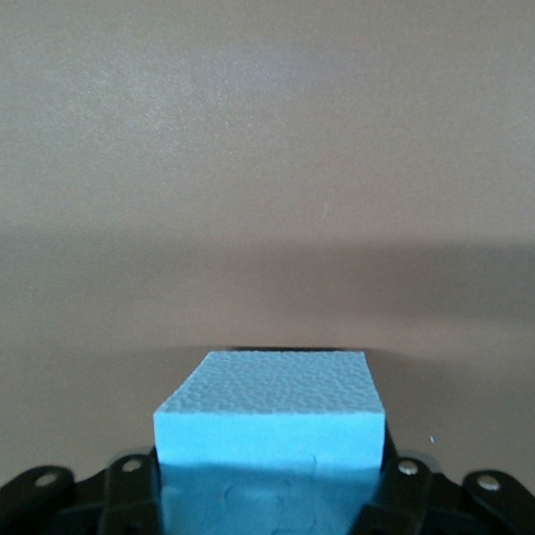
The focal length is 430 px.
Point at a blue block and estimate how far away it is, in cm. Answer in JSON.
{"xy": [270, 437], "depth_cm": 11.1}
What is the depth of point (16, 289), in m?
0.175
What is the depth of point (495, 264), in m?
0.166
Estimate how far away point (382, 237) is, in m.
0.166
